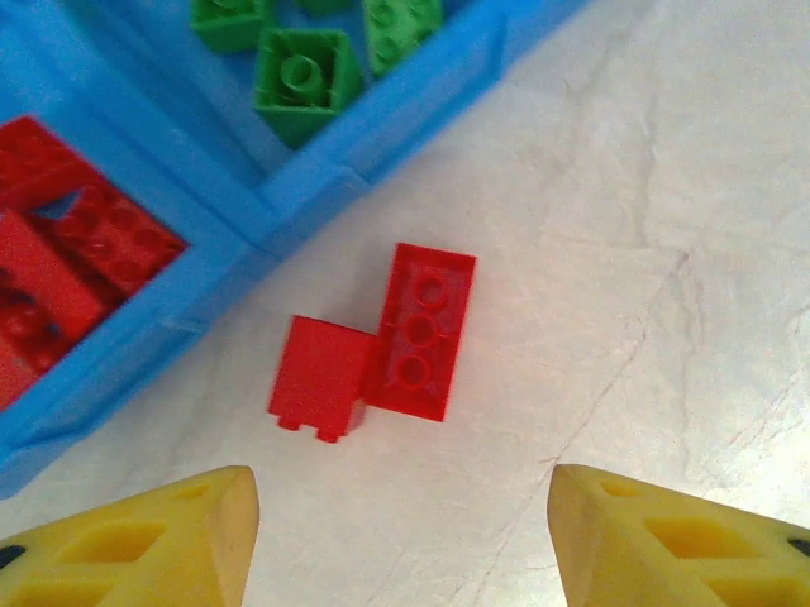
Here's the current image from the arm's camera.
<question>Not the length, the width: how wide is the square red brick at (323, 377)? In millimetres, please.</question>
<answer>33mm</answer>
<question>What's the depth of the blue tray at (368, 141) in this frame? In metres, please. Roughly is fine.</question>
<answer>0.17m</answer>
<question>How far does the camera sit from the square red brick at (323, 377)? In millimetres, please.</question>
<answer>183mm</answer>
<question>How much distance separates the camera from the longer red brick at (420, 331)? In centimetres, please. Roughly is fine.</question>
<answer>19cm</answer>
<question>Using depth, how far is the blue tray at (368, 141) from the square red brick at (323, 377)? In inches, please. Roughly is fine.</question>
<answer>3in</answer>
